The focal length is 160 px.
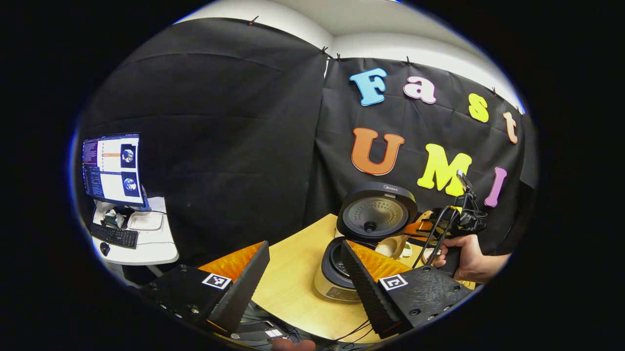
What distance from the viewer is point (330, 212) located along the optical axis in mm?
1072

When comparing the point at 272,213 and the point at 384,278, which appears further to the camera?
the point at 272,213

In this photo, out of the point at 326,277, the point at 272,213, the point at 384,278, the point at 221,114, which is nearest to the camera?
the point at 384,278

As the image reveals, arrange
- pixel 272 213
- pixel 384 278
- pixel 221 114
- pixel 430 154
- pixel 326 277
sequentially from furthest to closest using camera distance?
pixel 272 213
pixel 430 154
pixel 221 114
pixel 326 277
pixel 384 278

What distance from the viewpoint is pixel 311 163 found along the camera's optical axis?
43.00 inches

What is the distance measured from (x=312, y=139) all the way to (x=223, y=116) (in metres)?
0.602

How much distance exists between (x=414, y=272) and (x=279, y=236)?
1.121 meters

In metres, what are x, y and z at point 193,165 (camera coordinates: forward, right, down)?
(0.570, -0.537, -0.058)

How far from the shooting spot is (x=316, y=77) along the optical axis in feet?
2.941

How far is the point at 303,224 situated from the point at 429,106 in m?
1.331

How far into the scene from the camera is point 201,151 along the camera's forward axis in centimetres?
58.1

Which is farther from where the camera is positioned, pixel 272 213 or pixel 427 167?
pixel 272 213

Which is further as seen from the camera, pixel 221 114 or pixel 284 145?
pixel 284 145

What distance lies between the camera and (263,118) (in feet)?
2.474

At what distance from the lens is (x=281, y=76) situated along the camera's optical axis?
0.728m

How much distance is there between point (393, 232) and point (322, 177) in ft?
2.362

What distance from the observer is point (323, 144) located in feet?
3.371

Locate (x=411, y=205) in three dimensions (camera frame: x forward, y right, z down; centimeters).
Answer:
(32.5, 25.4, 8.4)

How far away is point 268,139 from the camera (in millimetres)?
814

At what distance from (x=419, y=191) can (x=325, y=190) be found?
634 millimetres

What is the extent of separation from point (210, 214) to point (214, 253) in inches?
12.53

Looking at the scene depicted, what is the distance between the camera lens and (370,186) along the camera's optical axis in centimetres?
35.3

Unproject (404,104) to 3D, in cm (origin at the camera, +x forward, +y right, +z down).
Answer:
(76.1, 60.0, -52.2)
